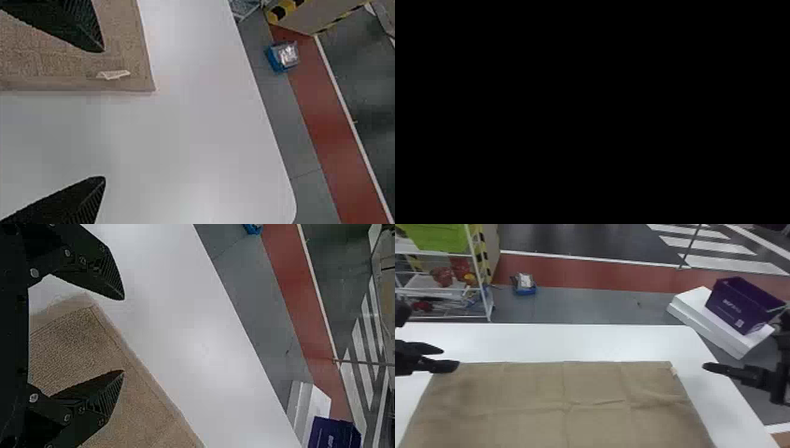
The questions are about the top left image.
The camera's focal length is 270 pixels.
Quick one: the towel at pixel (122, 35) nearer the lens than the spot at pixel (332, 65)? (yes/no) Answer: Yes
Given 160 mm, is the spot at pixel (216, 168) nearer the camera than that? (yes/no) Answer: No
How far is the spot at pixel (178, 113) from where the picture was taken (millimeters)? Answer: 340 mm
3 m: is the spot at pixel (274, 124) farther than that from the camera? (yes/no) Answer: No
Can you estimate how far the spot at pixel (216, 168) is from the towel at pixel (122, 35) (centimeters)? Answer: 20.5 cm
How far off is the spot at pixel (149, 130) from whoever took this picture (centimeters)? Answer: 30.8 cm
